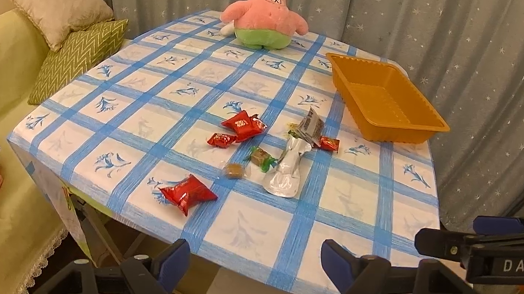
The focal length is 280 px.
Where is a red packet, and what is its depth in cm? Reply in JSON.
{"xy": [187, 193], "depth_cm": 32.3}
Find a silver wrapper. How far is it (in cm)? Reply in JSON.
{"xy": [287, 172], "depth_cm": 38.7}
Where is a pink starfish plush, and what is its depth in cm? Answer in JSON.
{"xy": [264, 23], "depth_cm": 62.7}
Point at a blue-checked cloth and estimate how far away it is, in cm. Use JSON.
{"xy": [343, 201], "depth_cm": 38.9}
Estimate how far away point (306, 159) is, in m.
0.438
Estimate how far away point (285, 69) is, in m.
0.645
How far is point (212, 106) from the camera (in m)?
0.503
